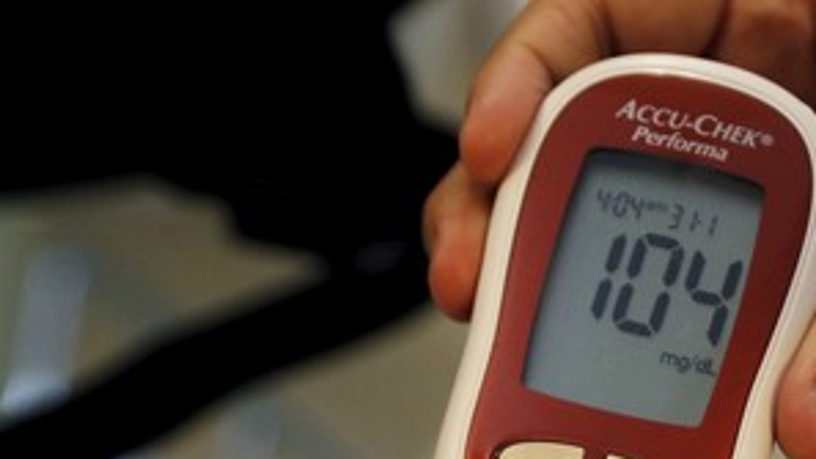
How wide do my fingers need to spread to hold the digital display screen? 29 mm.
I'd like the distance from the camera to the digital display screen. 492 mm.
